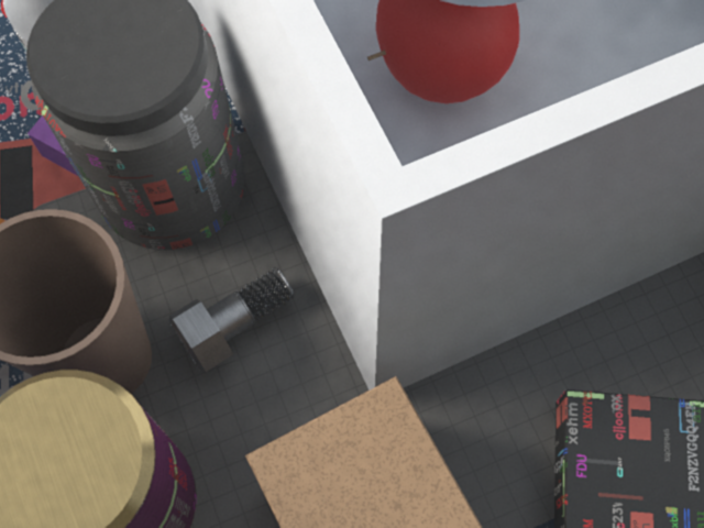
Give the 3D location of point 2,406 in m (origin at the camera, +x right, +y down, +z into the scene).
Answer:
(-0.136, 0.056, 0.380)

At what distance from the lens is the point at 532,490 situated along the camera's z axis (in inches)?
18.64

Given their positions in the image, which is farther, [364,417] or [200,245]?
[200,245]

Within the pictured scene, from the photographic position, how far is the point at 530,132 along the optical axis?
29.8 centimetres

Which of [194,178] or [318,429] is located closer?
[318,429]

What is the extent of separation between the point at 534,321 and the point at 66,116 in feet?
0.808

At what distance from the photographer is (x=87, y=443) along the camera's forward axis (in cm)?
37.4

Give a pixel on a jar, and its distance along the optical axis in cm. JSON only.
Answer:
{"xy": [140, 116], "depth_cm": 40.3}

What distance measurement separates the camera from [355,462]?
15.69 inches

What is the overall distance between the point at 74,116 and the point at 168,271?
135 millimetres

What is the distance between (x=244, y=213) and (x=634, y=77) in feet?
0.895

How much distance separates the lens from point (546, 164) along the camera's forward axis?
307 millimetres

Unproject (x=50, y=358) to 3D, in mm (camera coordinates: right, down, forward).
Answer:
(-121, 38, 390)

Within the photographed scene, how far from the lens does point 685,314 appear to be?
50.7 cm

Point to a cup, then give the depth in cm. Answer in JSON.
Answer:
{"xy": [54, 299], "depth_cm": 47.2}

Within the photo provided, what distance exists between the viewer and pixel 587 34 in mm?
571

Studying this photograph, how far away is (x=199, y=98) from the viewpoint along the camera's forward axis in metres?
0.424

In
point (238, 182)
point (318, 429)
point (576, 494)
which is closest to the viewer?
point (318, 429)

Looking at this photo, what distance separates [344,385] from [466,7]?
0.661 feet
